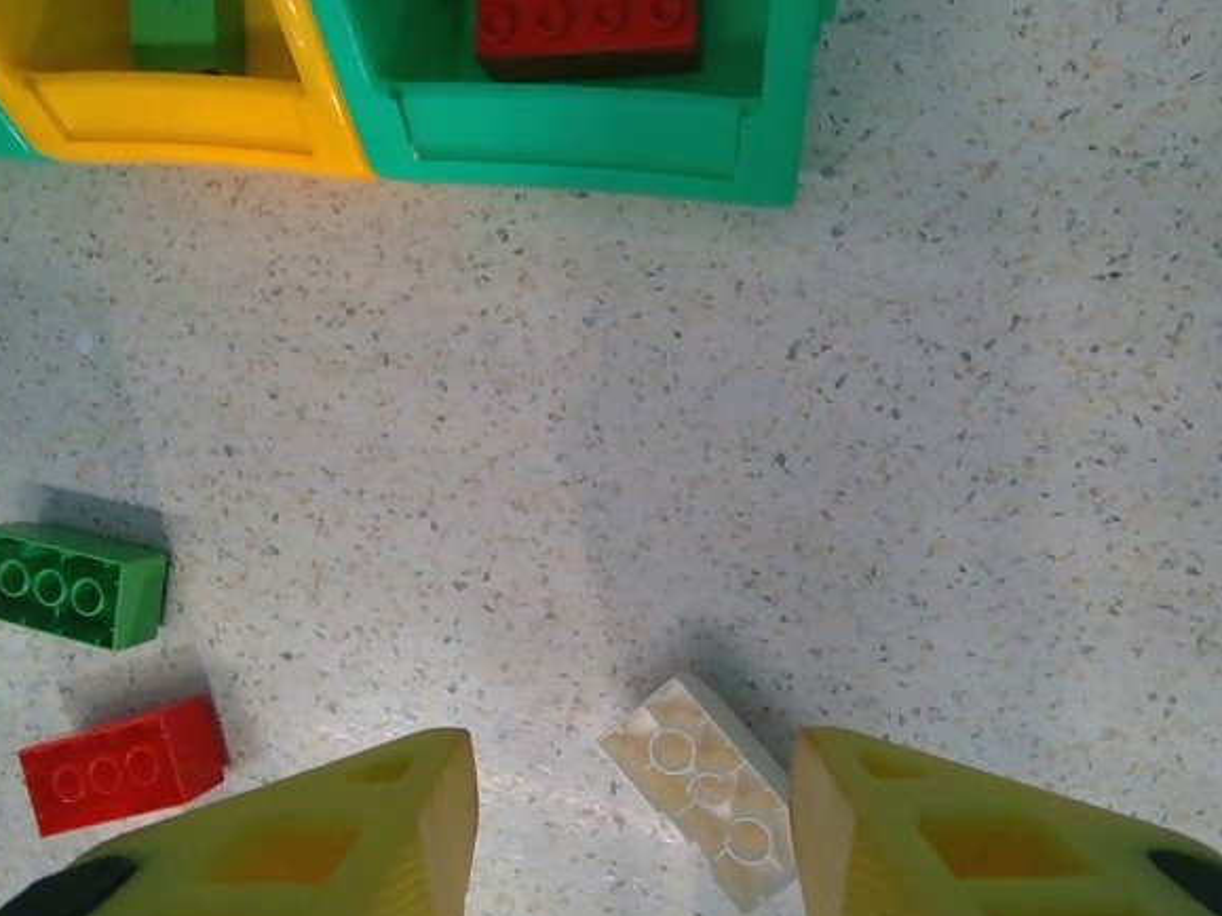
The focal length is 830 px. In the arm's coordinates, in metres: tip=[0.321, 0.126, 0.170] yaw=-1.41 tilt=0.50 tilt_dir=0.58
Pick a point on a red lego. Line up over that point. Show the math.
Red lego: pixel (562, 11)
Where the gripper would land: (744, 576)
Offset right in the image ≈ -0.047 m
Offset up in the image ≈ 0.160 m
Image right, in the arm's axes = (cos(yaw), sin(yaw)) = (cos(-1.41), sin(-1.41)) = (0.160, -0.987)
Image up, in the arm's axes = (-sin(yaw), cos(yaw)) = (0.987, 0.160)
Move = offset right × image right + offset up × image up = -0.047 × (0.160, -0.987) + 0.160 × (0.987, 0.160) = (0.150, 0.072) m
Target = tip + move = (0.321, 0.126) + (0.150, 0.072) = (0.471, 0.198) m
Distance to move = √(0.150² + 0.072²) = 0.166 m
Lined up before the move (within 0.02 m)? 0.166 ≥ 0.02, so no
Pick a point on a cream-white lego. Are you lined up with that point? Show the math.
Cream-white lego: pixel (684, 750)
Where the gripper would land: (744, 576)
Offset right in the image ≈ -0.016 m
Offset up in the image ≈ -0.047 m
Image right, in the arm's axes = (cos(yaw), sin(yaw)) = (cos(-1.41), sin(-1.41)) = (0.160, -0.987)
Image up, in the arm's axes = (-sin(yaw), cos(yaw)) = (0.987, 0.160)
Move = offset right × image right + offset up × image up = -0.016 × (0.160, -0.987) + (-0.047) × (0.987, 0.160) = (-0.049, 0.008) m
Target = tip + move = (0.321, 0.126) + (-0.049, 0.008) = (0.272, 0.134) m
Distance to move = √((-0.049)² + 0.008²) = 0.050 m
Lined up (within 0.02 m)? 0.050 ≥ 0.02, so no
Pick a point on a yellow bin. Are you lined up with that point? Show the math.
Yellow bin: pixel (36, 15)
Where the gripper would land: (744, 576)
Offset right in the image ≈ -0.206 m
Offset up in the image ≈ 0.170 m
Image right, in the arm's axes = (cos(yaw), sin(yaw)) = (cos(-1.41), sin(-1.41)) = (0.160, -0.987)
Image up, in the arm's axes = (-sin(yaw), cos(yaw)) = (0.987, 0.160)
Move = offset right × image right + offset up × image up = -0.206 × (0.160, -0.987) + 0.170 × (0.987, 0.160) = (0.135, 0.231) m
Target = tip + move = (0.321, 0.126) + (0.135, 0.231) = (0.456, 0.357) m
Distance to move = √(0.135² + 0.231²) = 0.268 m
Lined up (within 0.02 m)? 0.268 ≥ 0.02, so no
